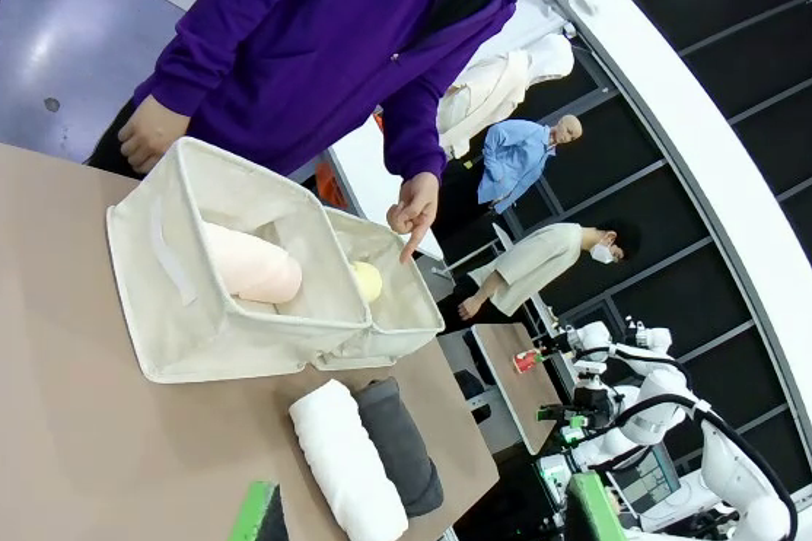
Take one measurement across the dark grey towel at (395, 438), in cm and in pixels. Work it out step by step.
Actual span ≈ 20.3 cm
Opposite edges: (370, 383), (429, 510)
Span in the image = √((429 - 370)² + (510 - 383)²) = 140 px
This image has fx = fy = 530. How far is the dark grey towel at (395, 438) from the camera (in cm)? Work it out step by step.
Distance = focal length × actual span / span in the image = 530 × 20.3 / 140 = 76.8 cm
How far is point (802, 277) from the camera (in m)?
3.387
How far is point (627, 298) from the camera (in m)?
4.098
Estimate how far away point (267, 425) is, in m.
0.615
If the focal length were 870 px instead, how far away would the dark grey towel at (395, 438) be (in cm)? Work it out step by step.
Distance = focal length × actual span / span in the image = 870 × 20.3 / 140 = 126.2 cm
